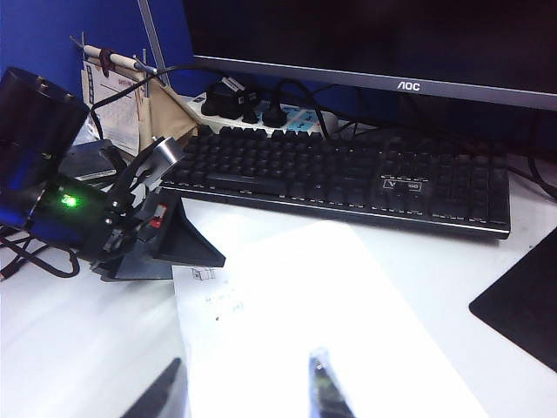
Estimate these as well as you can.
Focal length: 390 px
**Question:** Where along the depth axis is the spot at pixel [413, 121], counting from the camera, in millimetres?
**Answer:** 550

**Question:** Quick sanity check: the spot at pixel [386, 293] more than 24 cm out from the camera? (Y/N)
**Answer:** Y

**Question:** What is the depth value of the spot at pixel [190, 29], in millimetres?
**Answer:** 541

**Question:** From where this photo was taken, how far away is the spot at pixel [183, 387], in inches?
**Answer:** 13.1

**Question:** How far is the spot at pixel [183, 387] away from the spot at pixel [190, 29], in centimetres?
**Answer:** 44.7

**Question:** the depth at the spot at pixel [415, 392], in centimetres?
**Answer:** 31.5

